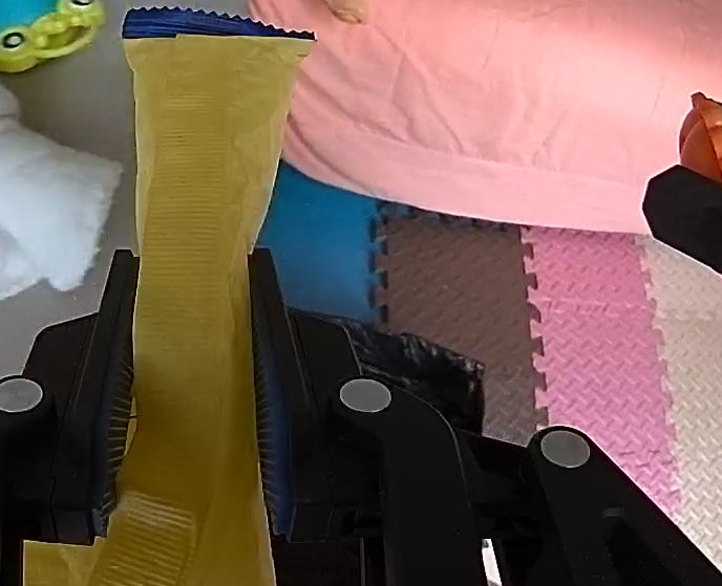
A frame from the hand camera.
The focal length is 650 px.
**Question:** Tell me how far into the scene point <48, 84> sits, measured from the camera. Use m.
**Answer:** 0.223

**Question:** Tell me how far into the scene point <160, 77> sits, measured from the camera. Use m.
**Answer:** 0.117

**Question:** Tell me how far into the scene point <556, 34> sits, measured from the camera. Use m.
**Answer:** 0.855

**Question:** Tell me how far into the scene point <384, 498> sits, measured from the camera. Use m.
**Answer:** 0.072

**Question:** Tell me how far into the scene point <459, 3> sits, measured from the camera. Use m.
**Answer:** 0.807

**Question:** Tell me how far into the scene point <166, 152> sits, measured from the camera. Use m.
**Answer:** 0.111

